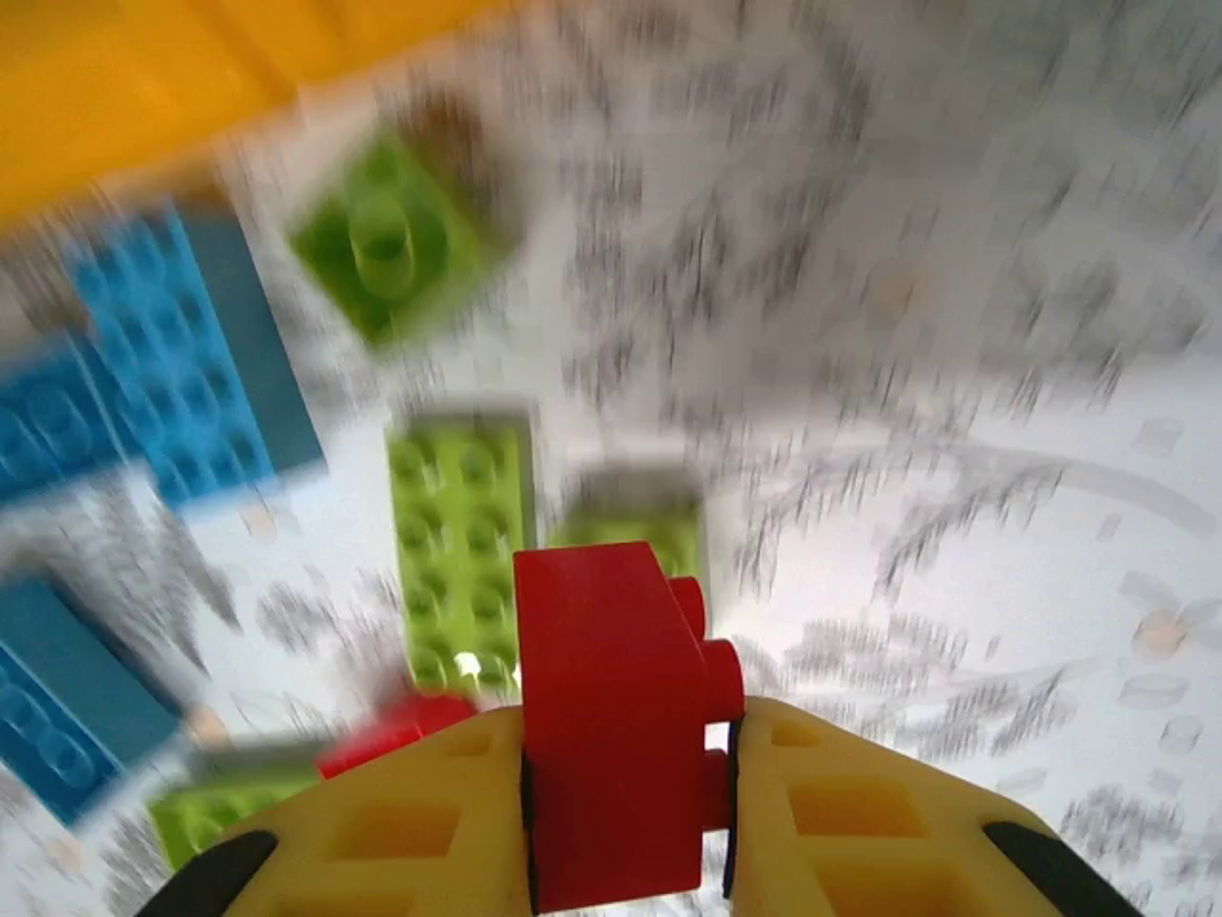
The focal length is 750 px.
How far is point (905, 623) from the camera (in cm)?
16.1
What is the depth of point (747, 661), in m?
0.17
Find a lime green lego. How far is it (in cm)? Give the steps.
Position in the image: (392, 243)
Opposite edges: (334, 191), (453, 310)
Size in pixels = sqrt((453 - 334)^2 + (310 - 191)^2) = 168 px
Physical size ≈ 3.2 cm
Depth = focal length * physical size / size in pixels = 750 * 3.2 / 168 = 14.3 cm
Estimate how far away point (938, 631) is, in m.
0.16
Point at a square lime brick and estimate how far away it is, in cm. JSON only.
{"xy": [188, 816], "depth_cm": 20.1}
